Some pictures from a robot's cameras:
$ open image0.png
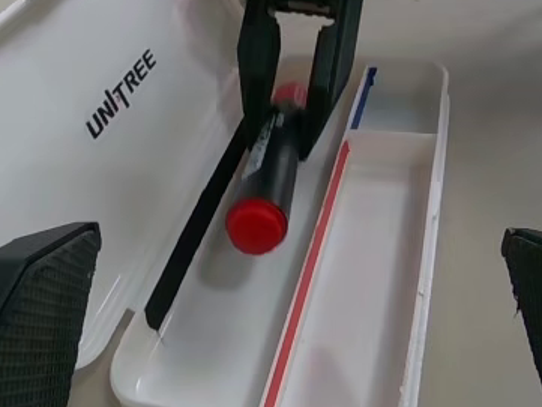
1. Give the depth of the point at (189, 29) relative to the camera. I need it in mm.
about 255 mm
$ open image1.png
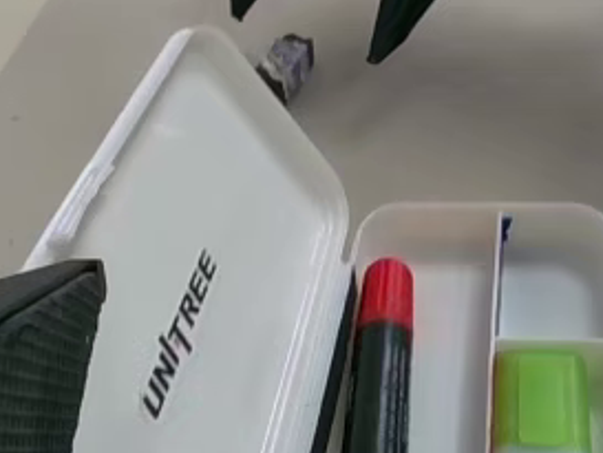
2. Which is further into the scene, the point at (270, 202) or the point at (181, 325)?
the point at (270, 202)
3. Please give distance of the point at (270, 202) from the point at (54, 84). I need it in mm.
about 211 mm
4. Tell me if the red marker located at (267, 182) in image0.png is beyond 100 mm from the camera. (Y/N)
Y
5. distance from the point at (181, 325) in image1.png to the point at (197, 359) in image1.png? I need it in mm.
about 9 mm
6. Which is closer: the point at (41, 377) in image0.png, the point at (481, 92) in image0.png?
the point at (41, 377) in image0.png
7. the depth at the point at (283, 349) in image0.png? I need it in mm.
about 187 mm
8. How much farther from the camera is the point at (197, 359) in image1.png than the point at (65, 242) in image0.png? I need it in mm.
129 mm
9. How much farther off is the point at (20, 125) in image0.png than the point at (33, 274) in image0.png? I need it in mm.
about 108 mm
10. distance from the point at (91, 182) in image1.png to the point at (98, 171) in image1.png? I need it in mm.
about 4 mm
